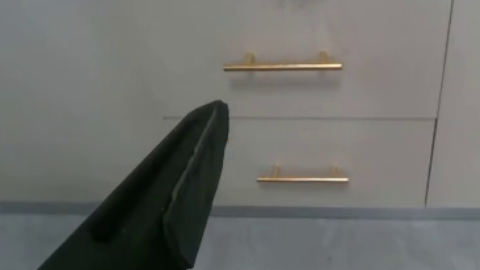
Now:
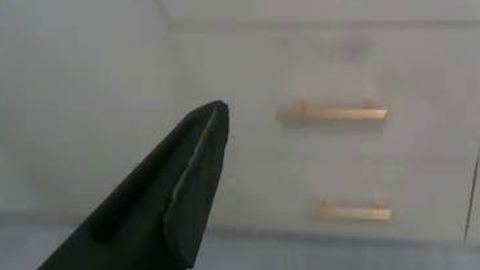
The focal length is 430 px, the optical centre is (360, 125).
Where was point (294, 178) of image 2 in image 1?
[247, 145]
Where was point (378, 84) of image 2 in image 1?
[332, 35]
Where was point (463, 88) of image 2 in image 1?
[421, 38]
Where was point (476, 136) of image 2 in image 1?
[435, 92]
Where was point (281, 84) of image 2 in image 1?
[229, 37]
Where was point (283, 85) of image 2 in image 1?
[232, 39]
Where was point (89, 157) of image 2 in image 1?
[18, 130]
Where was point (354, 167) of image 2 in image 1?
[311, 129]
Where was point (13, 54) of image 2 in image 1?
out of view
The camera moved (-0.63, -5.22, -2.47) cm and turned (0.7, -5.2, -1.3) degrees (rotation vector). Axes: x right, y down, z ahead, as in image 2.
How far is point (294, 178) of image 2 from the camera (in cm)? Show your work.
Match in image 1: (247, 145)
Lens distortion: small
With the camera's turn undone = (247, 145) rotated by (-0.7, 5.2, 1.3) degrees = (287, 148)
Shift in y = 148 - 178 = -30 px
Pixels from centre = 148 - 125 = 23 px
Depth = (focal length * move down - pixels from centre * move ahead) / shift = (430 * (-5.22) - 23 * (-2.47)) / (-30) = (-2244.6 - (-56.81)) / (-30) = -2187.79 / (-30) = 72.9 cm
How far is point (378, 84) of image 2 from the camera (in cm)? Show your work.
Match in image 1: (332, 35)
Lens distortion: small
With the camera's turn undone = (332, 35) rotated by (-0.7, 5.2, 1.3) degrees = (373, 40)
Shift in y = 40 - 84 = -44 px
Pixels from centre = 40 - 125 = -85 px
Depth = (focal length * move down - pixels from centre * move ahead) / shift = (430 * (-5.22) - (-85) * (-2.47)) / (-44) = (-2244.6 - 209.95) / (-44) = -2454.55 / (-44) = 55.8 cm
